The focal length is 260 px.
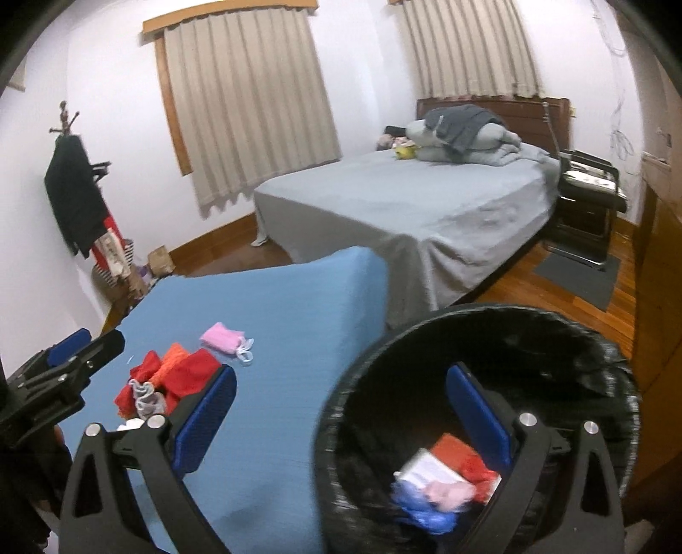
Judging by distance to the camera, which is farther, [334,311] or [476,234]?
[476,234]

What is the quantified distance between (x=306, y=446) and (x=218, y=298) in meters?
0.36

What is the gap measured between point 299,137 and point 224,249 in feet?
4.50

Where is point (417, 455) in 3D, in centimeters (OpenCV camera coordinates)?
(9.9, 21.4, 28.3)

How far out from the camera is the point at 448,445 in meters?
0.29

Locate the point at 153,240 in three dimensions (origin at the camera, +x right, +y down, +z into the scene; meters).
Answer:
(-1.818, -0.493, 2.019)

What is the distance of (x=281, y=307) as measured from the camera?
0.42 m

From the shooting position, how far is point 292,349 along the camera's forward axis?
1.104 ft

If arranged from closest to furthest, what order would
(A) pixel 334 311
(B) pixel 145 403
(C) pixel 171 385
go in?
1. (B) pixel 145 403
2. (C) pixel 171 385
3. (A) pixel 334 311

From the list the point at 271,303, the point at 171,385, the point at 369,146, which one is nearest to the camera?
the point at 171,385

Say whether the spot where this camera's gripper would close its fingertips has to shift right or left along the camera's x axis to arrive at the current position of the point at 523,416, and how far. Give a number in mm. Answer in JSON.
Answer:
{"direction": "right", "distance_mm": 57}

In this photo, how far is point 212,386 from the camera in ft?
0.29

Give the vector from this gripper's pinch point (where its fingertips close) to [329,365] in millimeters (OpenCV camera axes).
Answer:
(-15, 52, 175)

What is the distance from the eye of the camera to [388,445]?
272mm

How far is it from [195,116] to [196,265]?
1.41m

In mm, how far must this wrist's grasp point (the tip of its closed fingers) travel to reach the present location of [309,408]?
160

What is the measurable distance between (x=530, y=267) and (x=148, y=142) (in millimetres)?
3064

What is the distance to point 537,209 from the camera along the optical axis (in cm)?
113.9

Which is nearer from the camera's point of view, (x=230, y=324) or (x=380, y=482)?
(x=380, y=482)

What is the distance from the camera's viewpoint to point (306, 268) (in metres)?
0.51

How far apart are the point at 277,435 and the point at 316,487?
8.1 cm

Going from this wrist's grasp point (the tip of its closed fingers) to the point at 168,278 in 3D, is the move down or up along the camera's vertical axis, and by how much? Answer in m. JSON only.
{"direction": "up", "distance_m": 0.074}

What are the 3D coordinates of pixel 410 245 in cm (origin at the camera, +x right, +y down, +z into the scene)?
(19.1, -12.7, 70.6)

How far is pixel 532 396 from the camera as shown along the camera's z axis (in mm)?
272

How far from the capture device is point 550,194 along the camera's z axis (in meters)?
1.23

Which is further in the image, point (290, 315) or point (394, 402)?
point (290, 315)

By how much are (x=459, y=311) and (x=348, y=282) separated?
20.0 centimetres
